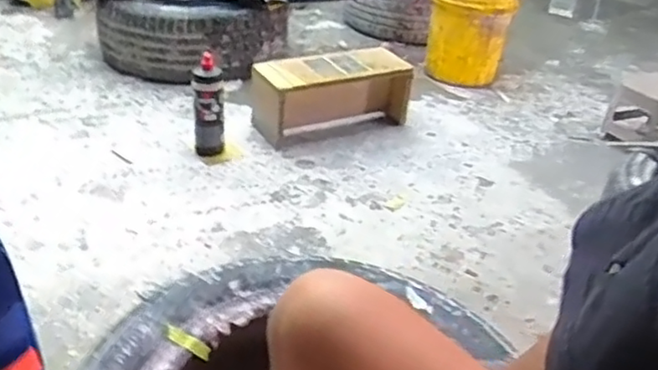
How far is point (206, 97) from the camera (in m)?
1.64
